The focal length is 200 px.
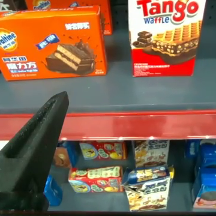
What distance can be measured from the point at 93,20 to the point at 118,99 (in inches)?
4.49

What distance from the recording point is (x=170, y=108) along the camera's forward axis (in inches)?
10.25

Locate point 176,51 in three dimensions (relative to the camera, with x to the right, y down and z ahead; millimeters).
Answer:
(101, -84, 282)

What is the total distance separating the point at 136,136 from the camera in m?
0.282

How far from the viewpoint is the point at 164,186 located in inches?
18.78

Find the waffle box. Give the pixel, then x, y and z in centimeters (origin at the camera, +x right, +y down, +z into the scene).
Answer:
(164,36), at (8.0, -10.1, 27.0)

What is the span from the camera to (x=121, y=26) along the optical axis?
0.477 meters

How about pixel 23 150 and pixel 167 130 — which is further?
pixel 167 130

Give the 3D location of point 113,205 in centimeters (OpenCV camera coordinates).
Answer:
(1.8, 29.3, 58.2)

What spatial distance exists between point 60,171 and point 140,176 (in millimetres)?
323

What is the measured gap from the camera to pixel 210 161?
1.607 feet

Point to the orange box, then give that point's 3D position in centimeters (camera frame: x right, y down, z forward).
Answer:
(42,43), at (-9.8, -9.7, 30.7)

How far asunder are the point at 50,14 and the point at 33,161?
257 mm

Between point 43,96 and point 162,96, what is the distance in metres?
0.180

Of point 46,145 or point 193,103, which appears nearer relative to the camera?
point 46,145

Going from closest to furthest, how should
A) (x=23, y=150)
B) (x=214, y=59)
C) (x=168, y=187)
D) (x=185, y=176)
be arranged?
1. (x=23, y=150)
2. (x=214, y=59)
3. (x=168, y=187)
4. (x=185, y=176)

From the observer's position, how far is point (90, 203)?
1.963 ft

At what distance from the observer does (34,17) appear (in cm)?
28.4

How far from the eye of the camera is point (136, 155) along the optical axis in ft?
1.977
